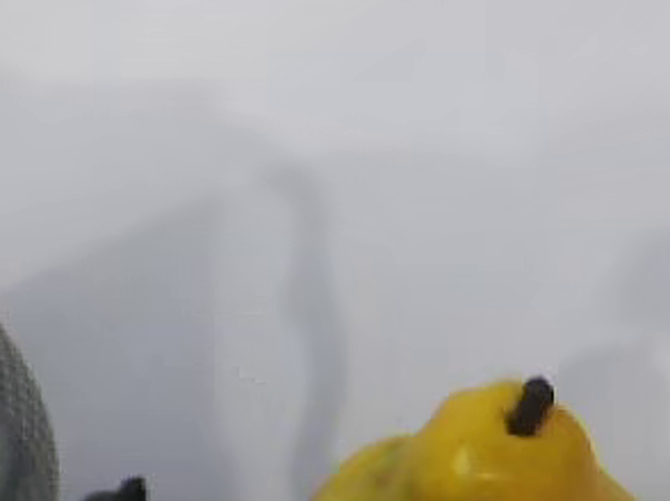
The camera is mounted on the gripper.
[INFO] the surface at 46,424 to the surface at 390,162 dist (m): 0.202
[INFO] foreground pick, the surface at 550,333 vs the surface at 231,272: surface at 550,333
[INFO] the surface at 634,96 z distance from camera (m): 0.343
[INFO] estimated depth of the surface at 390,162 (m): 0.357
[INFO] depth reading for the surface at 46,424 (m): 0.173
